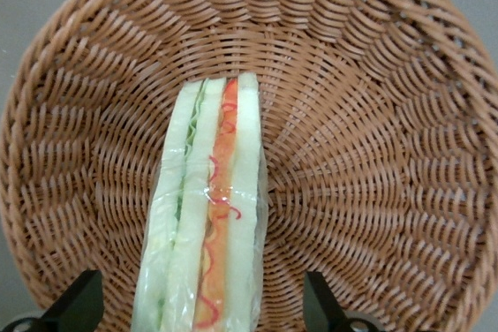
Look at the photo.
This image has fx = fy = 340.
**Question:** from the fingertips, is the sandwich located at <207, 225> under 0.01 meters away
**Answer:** No

